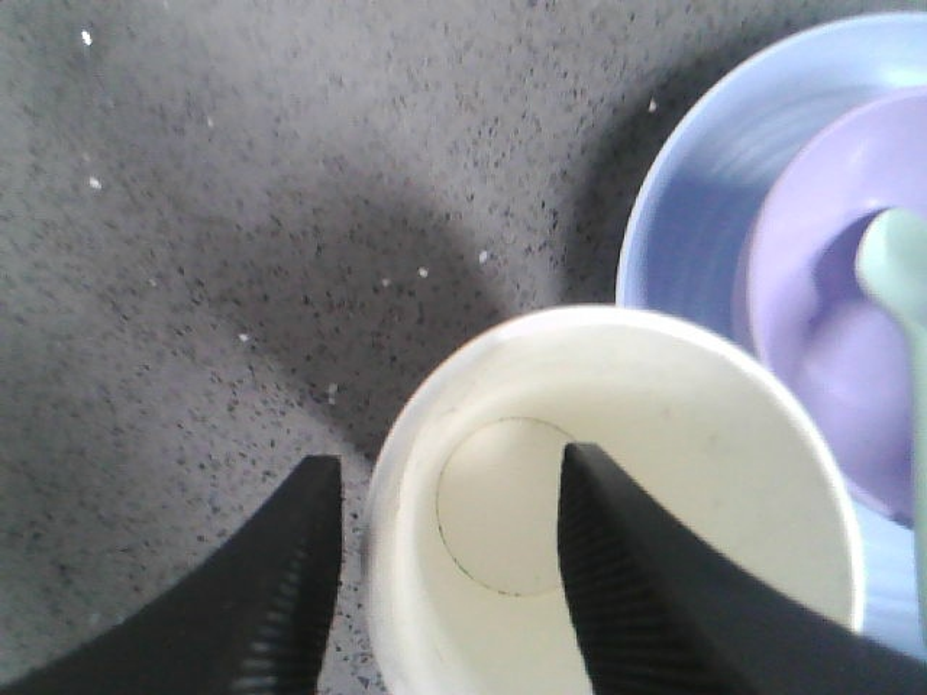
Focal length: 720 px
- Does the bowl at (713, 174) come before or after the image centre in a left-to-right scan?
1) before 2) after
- 2
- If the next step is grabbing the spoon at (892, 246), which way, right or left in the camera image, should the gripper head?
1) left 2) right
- 2
